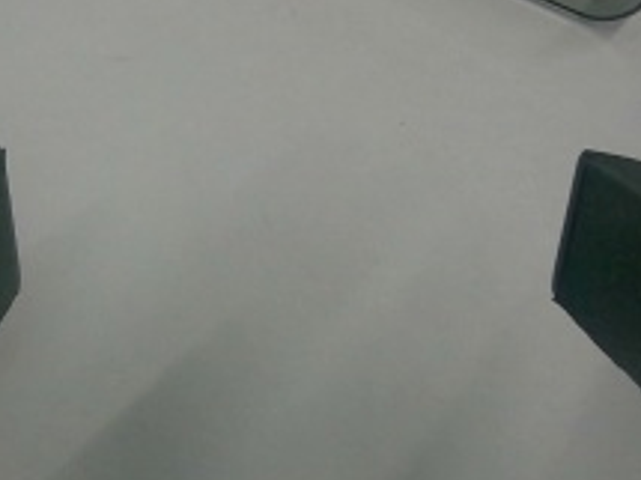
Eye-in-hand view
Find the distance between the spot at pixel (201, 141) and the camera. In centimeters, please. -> 16.0 centimeters
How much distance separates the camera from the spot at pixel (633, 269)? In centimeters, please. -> 8.7 centimeters
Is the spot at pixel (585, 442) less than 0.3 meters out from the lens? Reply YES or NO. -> YES
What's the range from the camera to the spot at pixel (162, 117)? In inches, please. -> 6.4 inches
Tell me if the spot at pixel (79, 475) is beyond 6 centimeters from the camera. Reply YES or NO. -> YES
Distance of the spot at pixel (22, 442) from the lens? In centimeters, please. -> 11.1 centimeters
